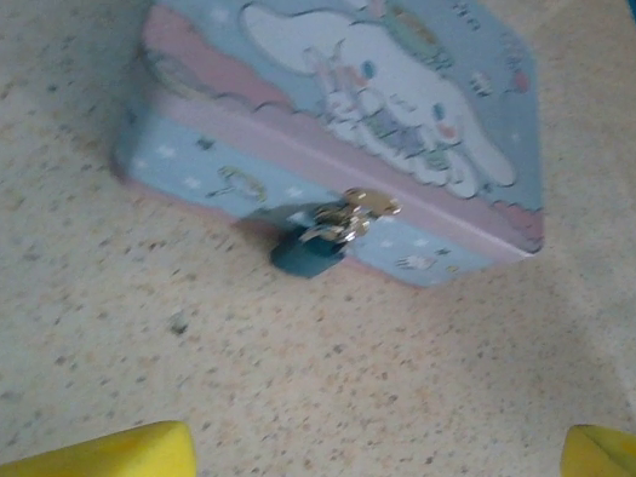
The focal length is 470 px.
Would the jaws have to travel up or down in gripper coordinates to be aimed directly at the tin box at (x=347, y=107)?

Up

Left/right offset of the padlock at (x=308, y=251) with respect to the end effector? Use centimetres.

Left by 2.9 cm

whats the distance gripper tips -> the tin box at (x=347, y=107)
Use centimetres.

11.6 cm

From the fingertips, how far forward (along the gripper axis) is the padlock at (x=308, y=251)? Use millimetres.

113 mm

